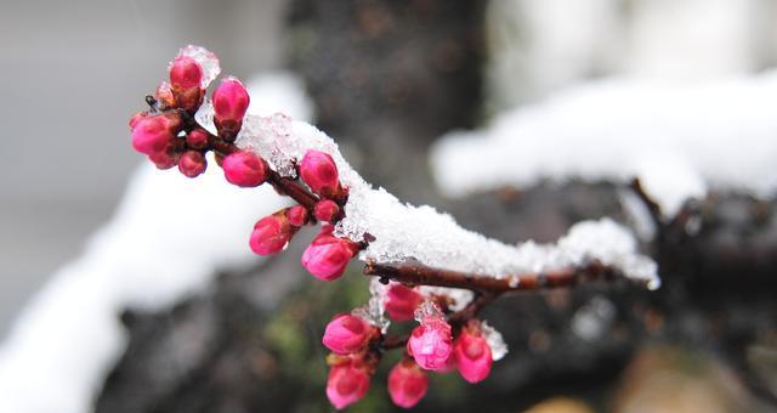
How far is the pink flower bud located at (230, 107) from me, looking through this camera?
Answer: 15.3 cm
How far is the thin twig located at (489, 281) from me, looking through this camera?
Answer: 16.8 cm
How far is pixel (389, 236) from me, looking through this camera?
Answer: 15.9 cm
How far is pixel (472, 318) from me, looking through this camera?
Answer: 16.7 cm
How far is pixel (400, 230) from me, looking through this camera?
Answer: 16.2 cm
